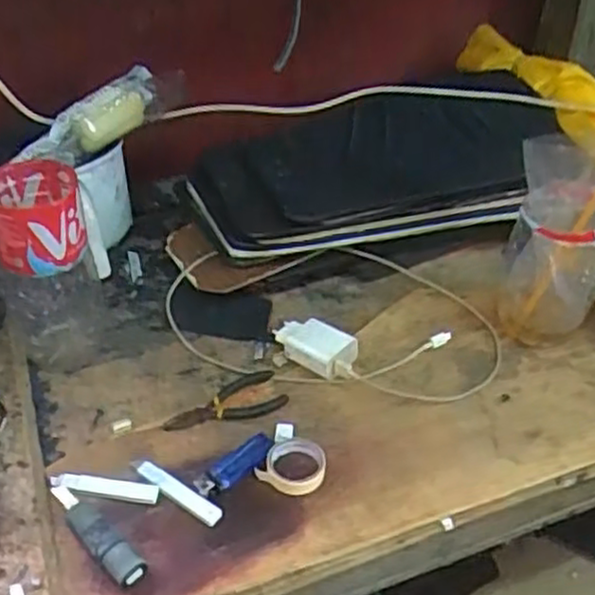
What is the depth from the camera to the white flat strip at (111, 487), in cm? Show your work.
Edge pixels: (49, 479), (159, 496)
Physical size across the view ≈ 9.4 cm
Apparent size = √((159 - 49)² + (496 - 479)²) = 111 px
Focal length ≈ 730 px
Depth = focal length · physical size / apparent size = 730 · 9.4 / 111 = 61.8 cm
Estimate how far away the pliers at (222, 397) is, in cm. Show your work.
Edge pixels: (161, 426), (288, 396)
Physical size across the view ≈ 12.3 cm
Apparent size = √((288 - 161)² + (426 - 396)²) = 130 px
Depth = focal length · physical size / apparent size = 730 · 12.3 / 130 = 69.1 cm
